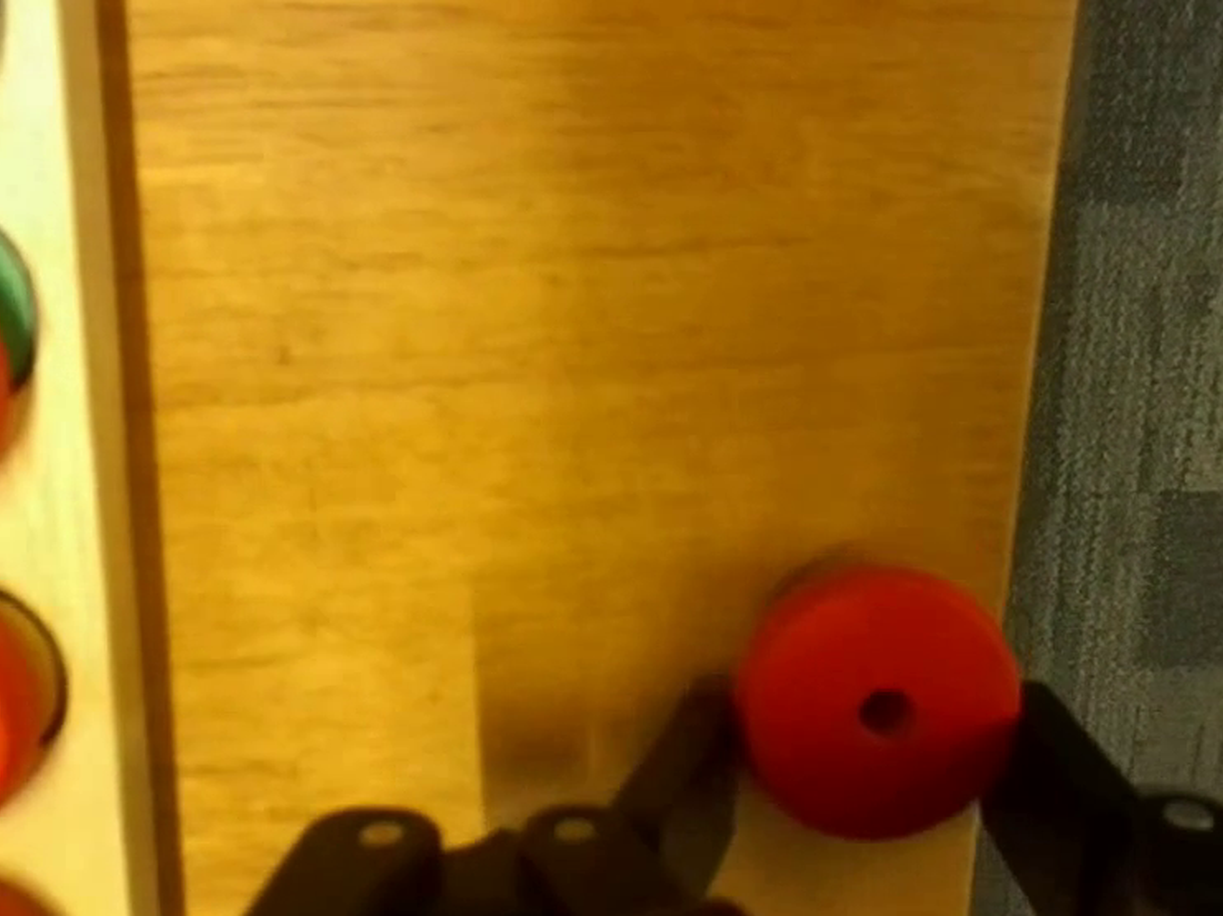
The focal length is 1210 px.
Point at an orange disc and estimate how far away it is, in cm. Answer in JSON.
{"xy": [880, 682], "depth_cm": 14.9}
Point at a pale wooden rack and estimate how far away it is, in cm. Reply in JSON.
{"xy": [81, 544], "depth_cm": 14.5}
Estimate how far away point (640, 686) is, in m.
0.168
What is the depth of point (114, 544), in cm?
15.0
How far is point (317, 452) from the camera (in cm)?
15.5
